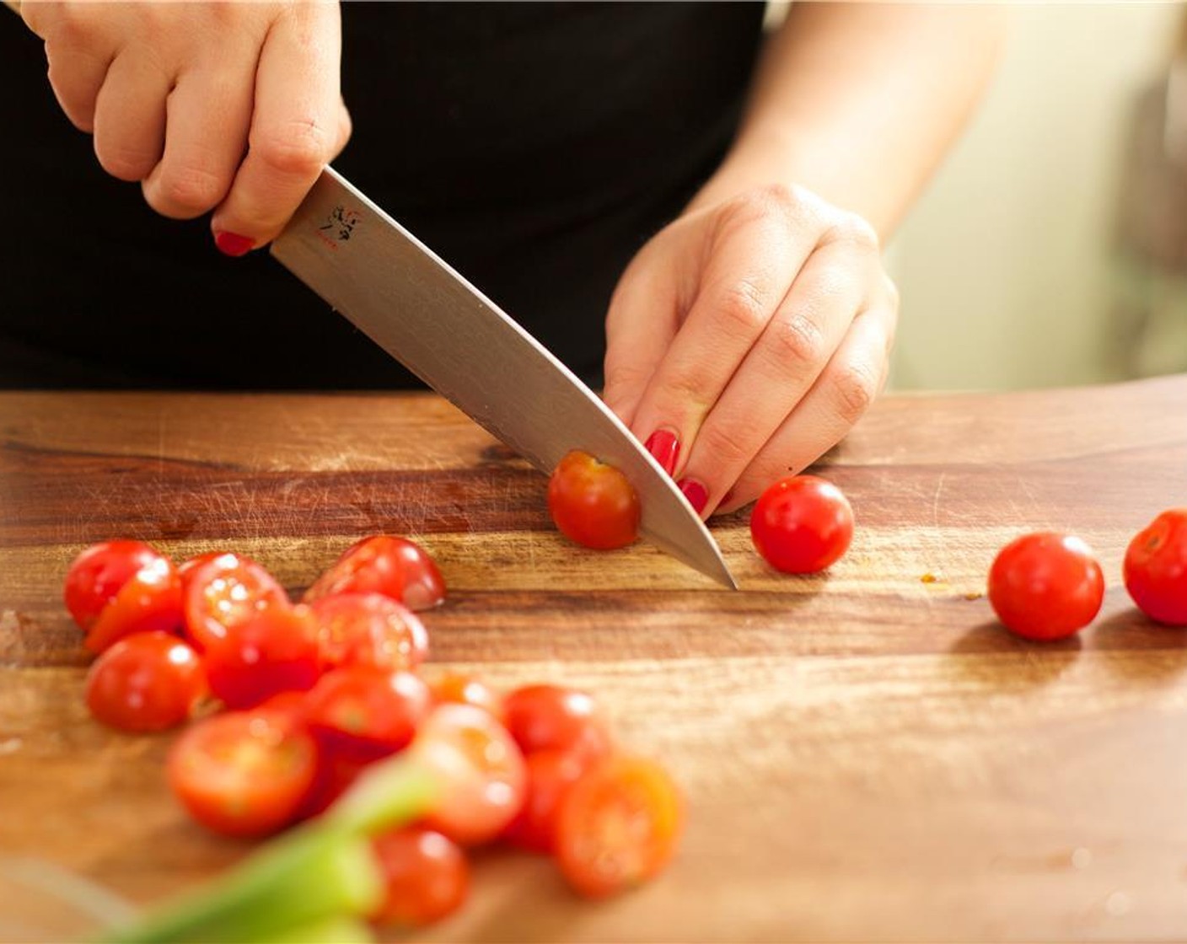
> How wide do my fingers need to spread to hold the red cherry tomato at pixel (244, 771) (cm)? Leave out the unit.
2.6
> How long is the pile of cut tomatoes at pixel (355, 716) at its longest point (cm)? Leave out the unit.
14.2
> Where along the depth axis is the pile of cut tomatoes at pixel (355, 716), counting from the camera (cm)? Leave out the unit.
44.5
